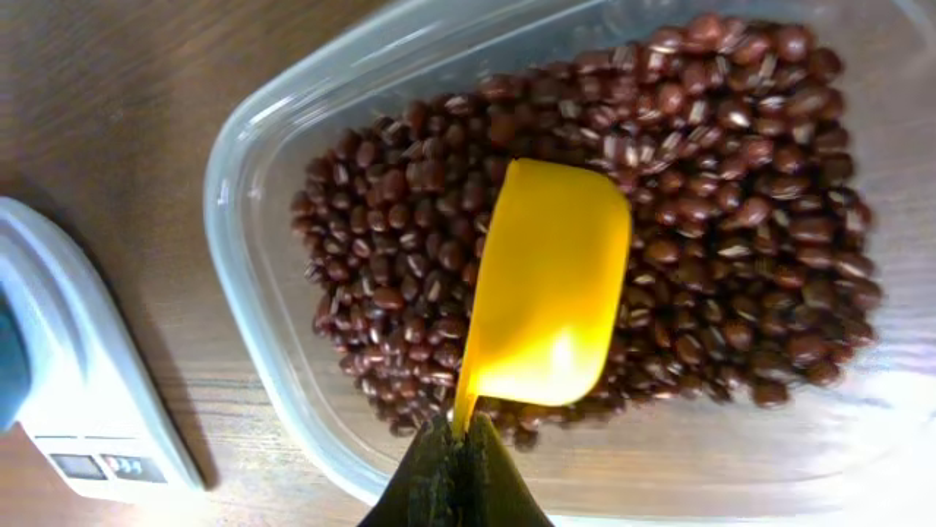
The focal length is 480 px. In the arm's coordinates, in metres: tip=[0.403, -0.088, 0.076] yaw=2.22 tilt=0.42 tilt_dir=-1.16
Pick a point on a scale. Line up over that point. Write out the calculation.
Scale: pixel (79, 397)
Going straight down, the gripper lands at: (560, 288)
Gap right in the image ≈ -0.285 m
Gap up in the image ≈ -0.111 m
Image right, in the arm's axes = (cos(yaw), sin(yaw)) = (cos(2.22), sin(2.22)) = (-0.605, 0.797)
Image up, in the arm's axes = (-sin(yaw), cos(yaw)) = (-0.797, -0.605)
Move = gap right · image right + gap up · image up = -0.285 · (-0.605, 0.797) + (-0.111) · (-0.797, -0.605) = (0.261, -0.160) m
Target = tip + move = (0.403, -0.088) + (0.261, -0.160) = (0.664, -0.248) m
Length of the move = √(0.261² + (-0.160)²) = 0.306 m
Already lined up (within 0.02 m)? 0.306 ≥ 0.02, so no
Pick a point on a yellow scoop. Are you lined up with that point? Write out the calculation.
Yellow scoop: pixel (550, 277)
Going straight down, the gripper lands at: (560, 288)
Gap right in the image ≈ 0.010 m, after correcting for the viewing angle (in raw pixels, the point is left of the landing spot)
Gap up in the image ≈ 0.028 m
Image right, in the arm's axes = (cos(yaw), sin(yaw)) = (cos(2.22), sin(2.22)) = (-0.605, 0.797)
Image up, in the arm's axes = (-sin(yaw), cos(yaw)) = (-0.797, -0.605)
Move = gap right · image right + gap up · image up = 0.010 · (-0.605, 0.797) + 0.028 · (-0.797, -0.605) = (-0.028, -0.009) m
Target = tip + move = (0.403, -0.088) + (-0.028, -0.009) = (0.375, -0.097) m
Length of the move = √((-0.028)² + (-0.009)²) = 0.029 m
Lined up (within 0.02 m)? 0.029 ≥ 0.02, so no
